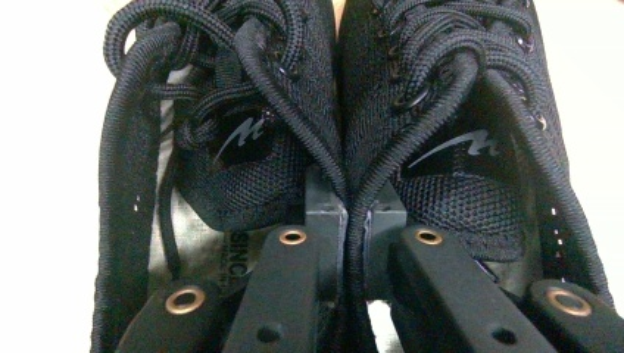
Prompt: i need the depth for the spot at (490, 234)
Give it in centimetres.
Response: 9.1 cm, roughly.

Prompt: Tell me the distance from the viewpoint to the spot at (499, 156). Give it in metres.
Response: Depth: 0.094 m.

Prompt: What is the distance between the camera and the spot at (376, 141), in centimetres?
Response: Depth: 9.3 cm.

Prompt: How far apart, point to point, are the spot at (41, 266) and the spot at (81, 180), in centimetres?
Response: The distance is about 5.0 cm.

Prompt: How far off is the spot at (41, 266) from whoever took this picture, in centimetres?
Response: Maybe 17.2 cm.

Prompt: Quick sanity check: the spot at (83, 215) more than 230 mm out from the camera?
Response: no

